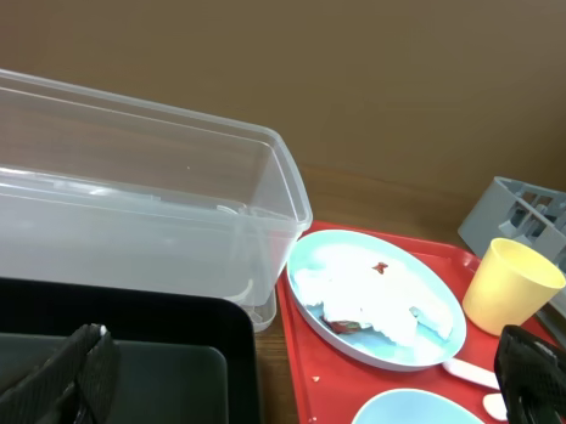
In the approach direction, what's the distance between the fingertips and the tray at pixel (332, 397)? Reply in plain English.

Looks like 12.8 centimeters.

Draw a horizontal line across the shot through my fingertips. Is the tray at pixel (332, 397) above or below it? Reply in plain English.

The tray at pixel (332, 397) appears below the fingertips in the shot.

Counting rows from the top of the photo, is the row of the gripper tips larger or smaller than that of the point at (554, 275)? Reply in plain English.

The row number is larger for the gripper tips.

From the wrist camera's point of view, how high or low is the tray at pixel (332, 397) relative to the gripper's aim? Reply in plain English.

Nudge it 18.3 centimeters down.

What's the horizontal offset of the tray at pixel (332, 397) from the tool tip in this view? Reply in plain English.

It's 2.0 centimeters right.

